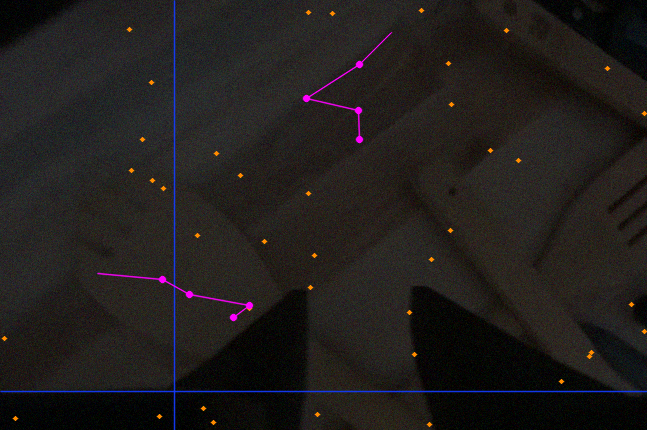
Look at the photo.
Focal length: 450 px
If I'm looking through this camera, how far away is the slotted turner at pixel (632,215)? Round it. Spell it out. twenty-six centimetres
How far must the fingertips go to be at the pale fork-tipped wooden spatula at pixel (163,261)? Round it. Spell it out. twelve centimetres
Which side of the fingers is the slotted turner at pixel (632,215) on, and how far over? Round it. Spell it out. right by seventeen centimetres
